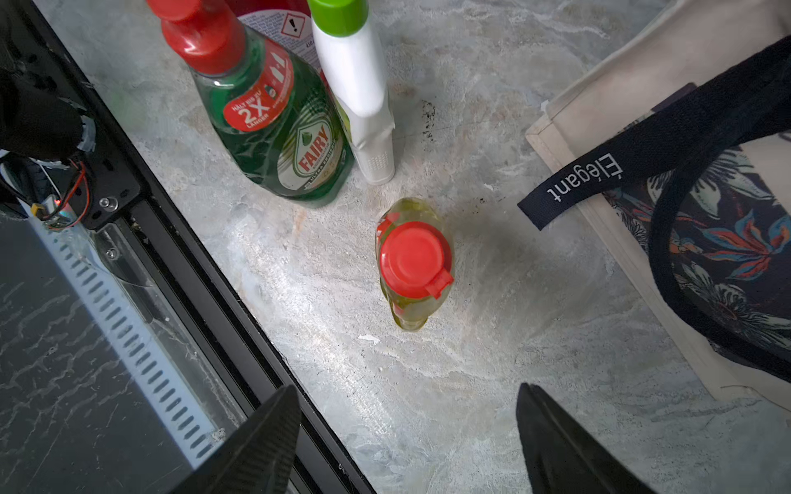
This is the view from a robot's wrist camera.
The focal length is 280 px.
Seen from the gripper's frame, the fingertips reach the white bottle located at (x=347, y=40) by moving 3.1cm left, 11.3cm up and 11.6cm forward.
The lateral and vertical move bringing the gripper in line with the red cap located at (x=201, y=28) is 8.4cm left and 11.1cm up.
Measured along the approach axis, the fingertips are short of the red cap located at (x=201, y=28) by 7.5cm.
